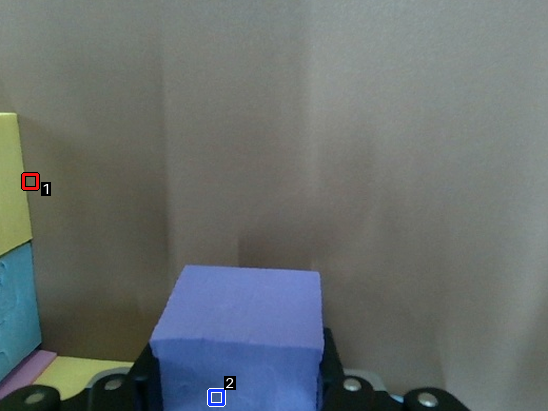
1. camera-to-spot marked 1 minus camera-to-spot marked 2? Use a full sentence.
Taking the spot marked 2 as the reference, the spot marked 1 is farther away by 6.0 centimetres.
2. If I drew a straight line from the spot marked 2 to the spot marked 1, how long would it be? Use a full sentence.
Measured in 3D, the distance from the spot marked 2 to the spot marked 1 is 13.8 centimetres.
